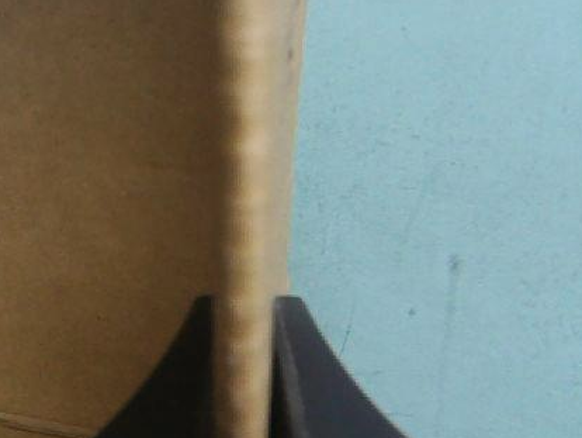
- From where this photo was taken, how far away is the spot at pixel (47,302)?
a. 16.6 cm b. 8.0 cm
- a
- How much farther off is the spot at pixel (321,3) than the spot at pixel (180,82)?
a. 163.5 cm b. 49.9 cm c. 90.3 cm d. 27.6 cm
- d
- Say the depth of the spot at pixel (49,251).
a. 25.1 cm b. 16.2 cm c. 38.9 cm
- b
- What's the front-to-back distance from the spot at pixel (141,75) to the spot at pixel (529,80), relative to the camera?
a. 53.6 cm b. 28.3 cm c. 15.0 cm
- b
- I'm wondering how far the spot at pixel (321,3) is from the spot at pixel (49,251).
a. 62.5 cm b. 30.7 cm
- b
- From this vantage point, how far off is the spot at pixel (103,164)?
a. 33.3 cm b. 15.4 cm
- b
